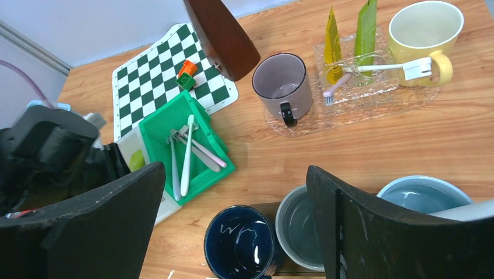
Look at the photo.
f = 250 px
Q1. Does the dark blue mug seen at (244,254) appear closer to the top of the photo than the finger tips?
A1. no

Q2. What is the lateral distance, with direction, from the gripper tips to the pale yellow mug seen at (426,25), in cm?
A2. right by 26.3 cm

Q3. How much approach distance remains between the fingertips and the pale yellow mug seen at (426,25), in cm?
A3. about 26.6 cm

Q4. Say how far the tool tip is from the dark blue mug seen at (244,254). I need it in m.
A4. about 0.251 m

